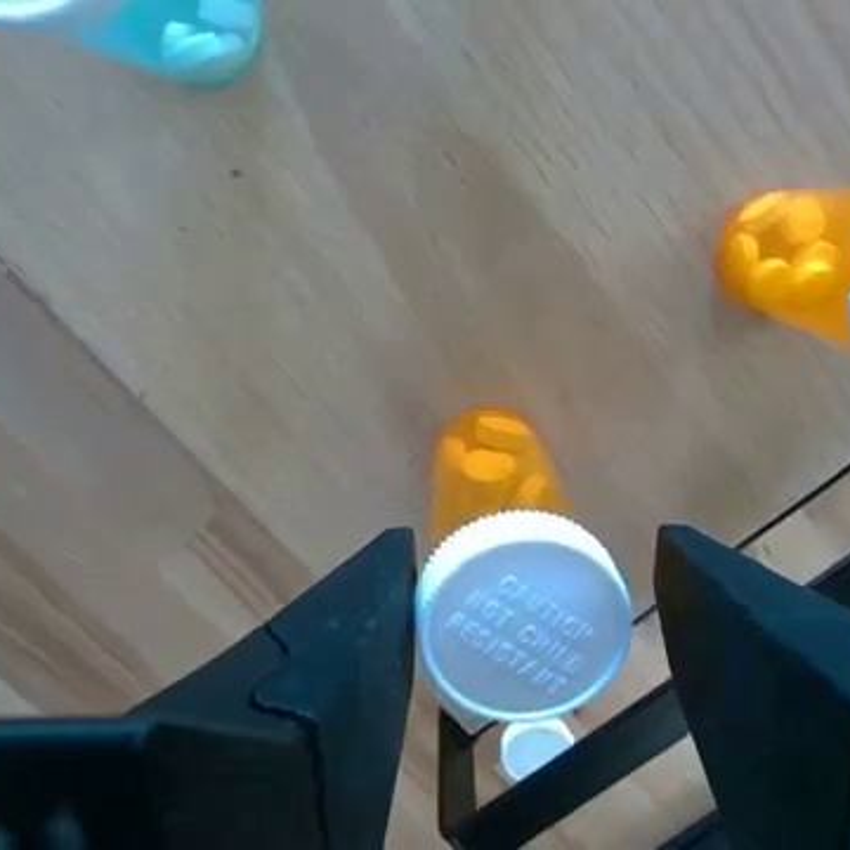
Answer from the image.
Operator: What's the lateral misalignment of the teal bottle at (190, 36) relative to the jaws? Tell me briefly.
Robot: Approximately 5.5 cm left.
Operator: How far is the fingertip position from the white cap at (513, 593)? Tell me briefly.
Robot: The fingertips are 2.1 cm from the white cap at (513, 593).
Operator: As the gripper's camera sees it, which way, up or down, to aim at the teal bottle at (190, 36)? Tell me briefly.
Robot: It's up.
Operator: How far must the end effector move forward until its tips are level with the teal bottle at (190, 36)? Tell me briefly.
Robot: Around 3.5 cm forward.
